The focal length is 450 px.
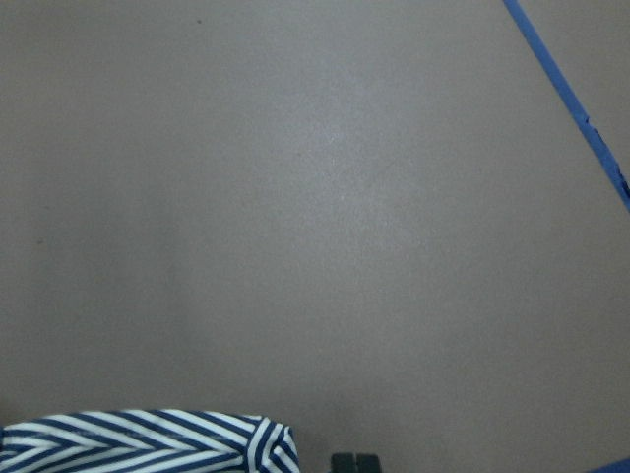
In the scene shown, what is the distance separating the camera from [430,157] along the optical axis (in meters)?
0.272

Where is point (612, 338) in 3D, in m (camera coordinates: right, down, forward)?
(0.151, 0.053, 0.230)

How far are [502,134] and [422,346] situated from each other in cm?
14.1

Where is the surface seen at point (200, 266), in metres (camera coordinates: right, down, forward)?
(-0.062, 0.017, 0.245)

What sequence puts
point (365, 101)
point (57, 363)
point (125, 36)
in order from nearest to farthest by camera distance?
point (57, 363) → point (365, 101) → point (125, 36)

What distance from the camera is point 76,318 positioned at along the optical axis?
234 mm

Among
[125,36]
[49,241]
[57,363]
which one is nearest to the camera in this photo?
[57,363]

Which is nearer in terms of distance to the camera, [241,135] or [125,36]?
[241,135]

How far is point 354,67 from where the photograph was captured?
29.9cm

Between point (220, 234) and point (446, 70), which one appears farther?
point (446, 70)

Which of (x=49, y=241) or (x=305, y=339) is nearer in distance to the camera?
(x=305, y=339)

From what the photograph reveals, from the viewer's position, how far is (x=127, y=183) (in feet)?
0.869

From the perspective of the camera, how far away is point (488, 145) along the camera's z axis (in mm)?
276

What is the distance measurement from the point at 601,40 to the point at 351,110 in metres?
0.183

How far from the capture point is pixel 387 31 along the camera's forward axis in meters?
0.312

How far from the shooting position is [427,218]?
0.842ft

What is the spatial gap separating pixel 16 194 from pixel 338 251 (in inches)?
7.41

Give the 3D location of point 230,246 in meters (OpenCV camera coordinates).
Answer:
(-0.047, 0.006, 0.250)

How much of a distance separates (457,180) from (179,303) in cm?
17.0

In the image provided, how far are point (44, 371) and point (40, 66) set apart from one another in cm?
19.9

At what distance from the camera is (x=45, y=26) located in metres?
0.313

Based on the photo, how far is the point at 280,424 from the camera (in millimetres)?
208

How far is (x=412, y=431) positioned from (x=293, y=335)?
72 mm
